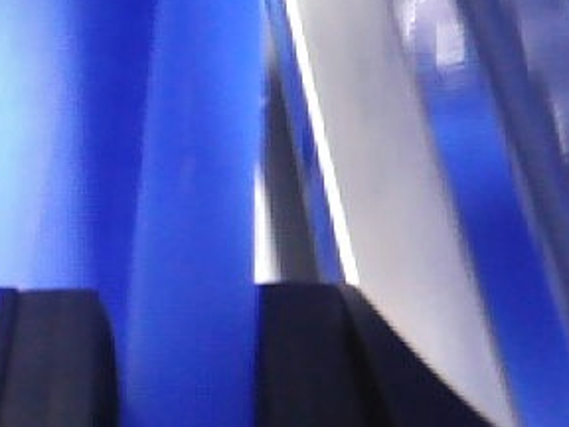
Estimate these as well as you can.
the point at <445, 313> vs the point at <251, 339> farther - The point at <445, 313>
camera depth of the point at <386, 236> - 31.5 cm
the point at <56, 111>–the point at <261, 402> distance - 21.9 cm
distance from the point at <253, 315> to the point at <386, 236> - 21.8 cm
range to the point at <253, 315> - 10.1 cm
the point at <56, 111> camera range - 29.4 cm
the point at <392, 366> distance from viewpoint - 9.4 cm
